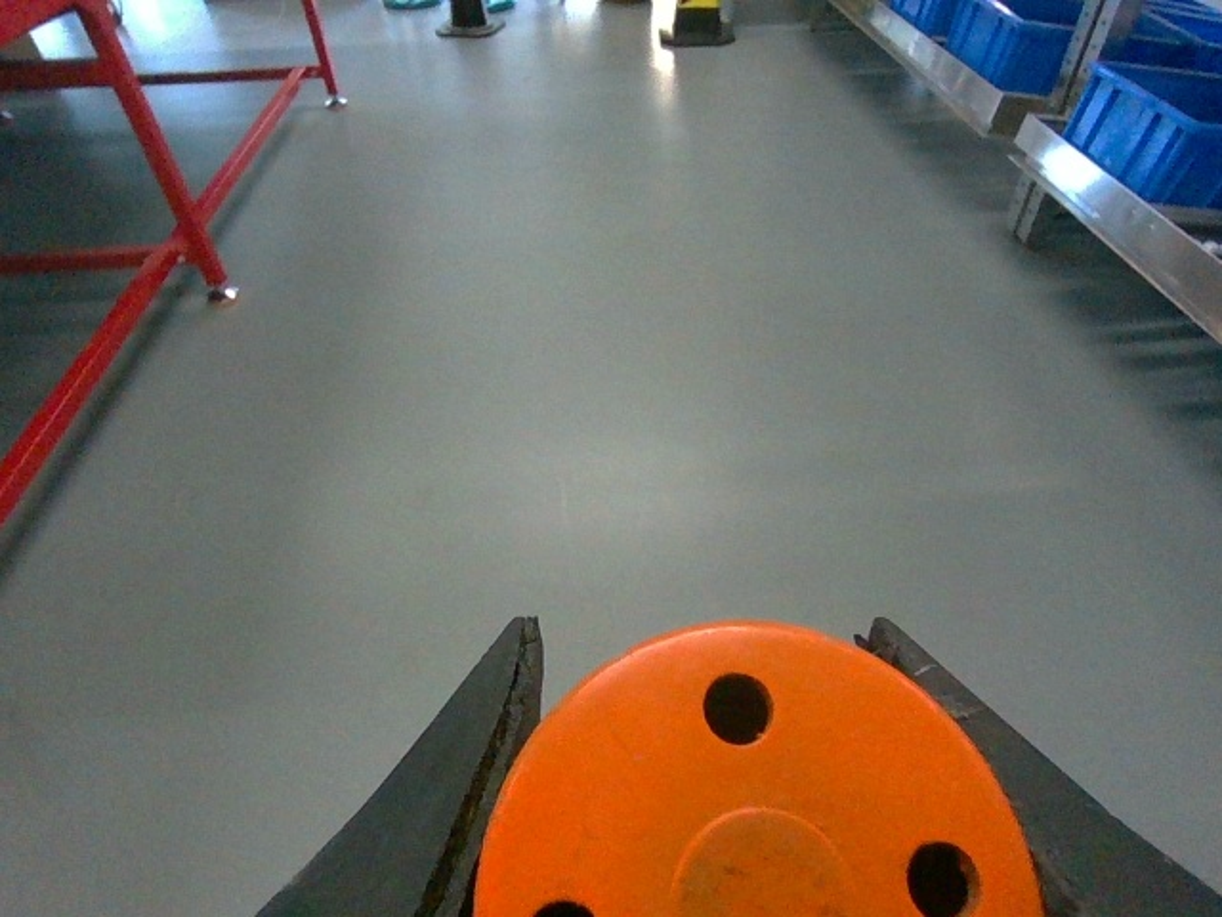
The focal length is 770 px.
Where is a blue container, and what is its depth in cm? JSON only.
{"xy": [1148, 123], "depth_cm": 151.9}
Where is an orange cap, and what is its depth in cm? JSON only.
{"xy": [739, 768], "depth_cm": 6.3}
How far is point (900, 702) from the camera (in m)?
0.069
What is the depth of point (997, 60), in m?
2.020
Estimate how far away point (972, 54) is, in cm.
213.0
